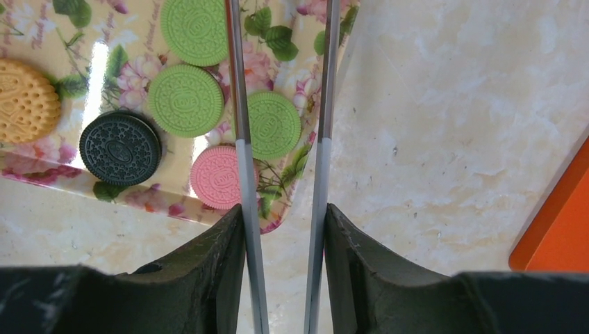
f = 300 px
<question>Figure out the distance from the fingertips to the flowered tray at (x=91, y=41). (in meters)</question>
<answer>about 0.153 m</answer>
<question>Figure out the distance from the fingertips to the orange cookie at (x=29, y=99). (in meters)</question>
<answer>about 0.162 m</answer>
<question>Figure out the distance from the fingertips to the black cookie at (x=119, y=140). (in meters)</question>
<answer>about 0.114 m</answer>
